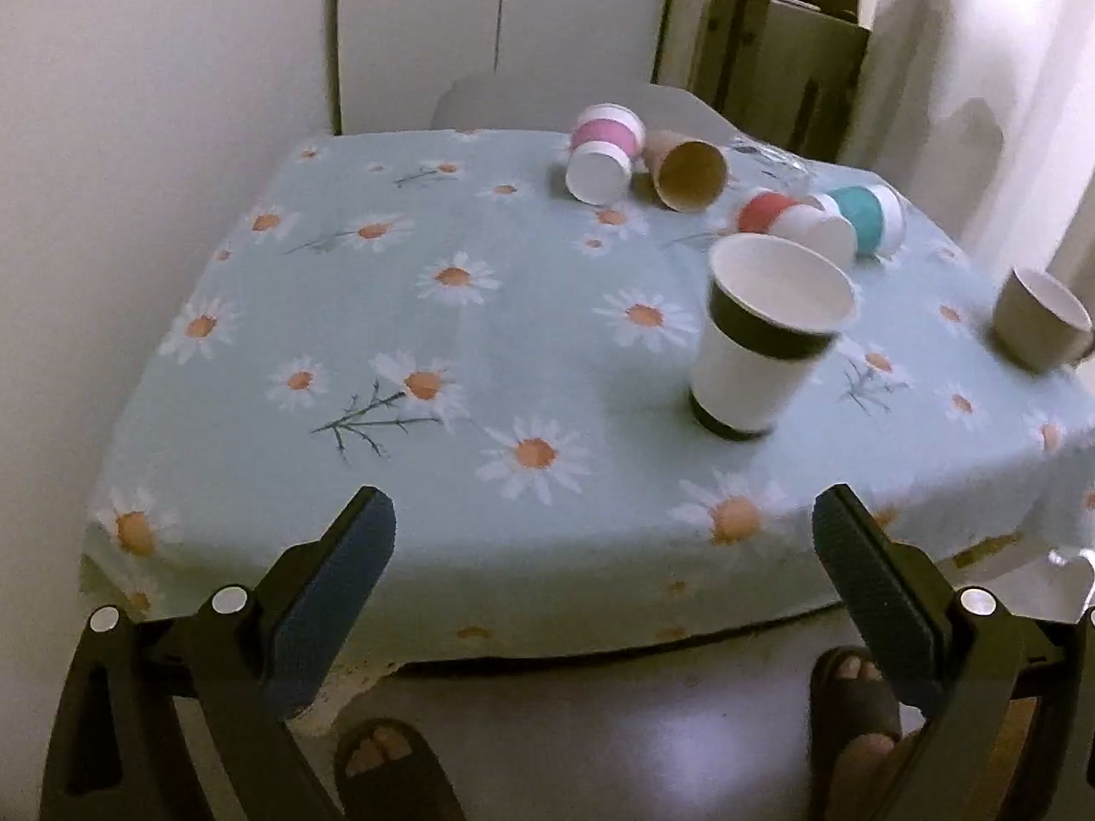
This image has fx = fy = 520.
Question: Assuming identical actual sizes, which would cover more pixels: the brown cup at pixel <687, 168> or the black-banded cup at pixel <781, 305>?
Answer: the black-banded cup

Question: If a printer prints this photo starting from its bottom edge, which of the brown cup at pixel <687, 168> or the black-banded cup at pixel <781, 305> gets printed first?
Answer: the black-banded cup

Question: Moving the black-banded cup at pixel <781, 305> and the brown cup at pixel <687, 168> only sideways so that one eclipses the other as seen from the camera, which does the eclipsing, the brown cup at pixel <687, 168> or the black-banded cup at pixel <781, 305>?
Answer: the black-banded cup

